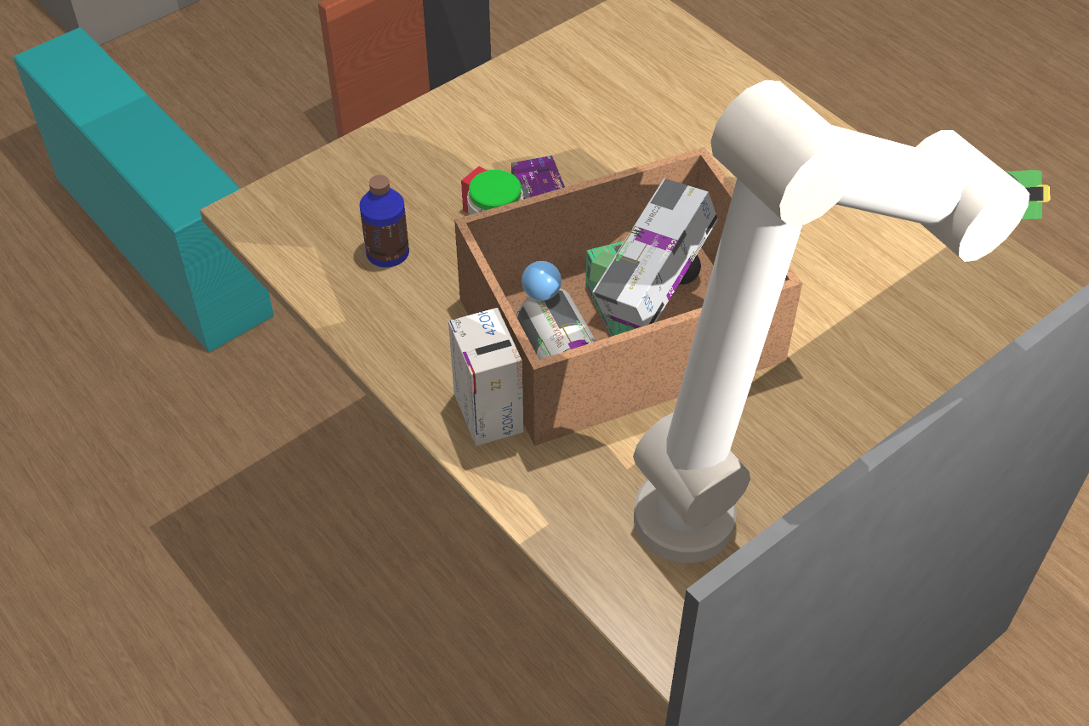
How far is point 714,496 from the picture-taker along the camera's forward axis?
5.801 ft

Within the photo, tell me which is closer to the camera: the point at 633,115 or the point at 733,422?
the point at 733,422

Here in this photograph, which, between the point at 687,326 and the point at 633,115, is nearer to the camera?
the point at 687,326

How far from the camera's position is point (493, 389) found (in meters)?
1.90

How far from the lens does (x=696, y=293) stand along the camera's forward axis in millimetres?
2163

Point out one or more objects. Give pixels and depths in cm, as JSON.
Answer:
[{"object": "box", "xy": [487, 376], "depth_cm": 187.4}]

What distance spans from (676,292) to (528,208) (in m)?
0.28

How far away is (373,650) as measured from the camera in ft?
9.15

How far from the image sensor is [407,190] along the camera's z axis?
2.31m

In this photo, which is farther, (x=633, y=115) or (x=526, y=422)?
(x=633, y=115)

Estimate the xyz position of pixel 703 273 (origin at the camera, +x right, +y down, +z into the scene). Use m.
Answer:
(0.245, -0.139, 2.190)

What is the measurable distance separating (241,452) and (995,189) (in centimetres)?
197.7

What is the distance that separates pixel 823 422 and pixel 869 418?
0.223ft

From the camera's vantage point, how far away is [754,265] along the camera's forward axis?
1.50m

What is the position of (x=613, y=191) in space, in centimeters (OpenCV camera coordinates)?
(10.3, -25.4, 210.0)

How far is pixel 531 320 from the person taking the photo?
80.09 inches

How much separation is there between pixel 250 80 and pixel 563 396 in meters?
2.28

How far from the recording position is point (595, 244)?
7.124ft
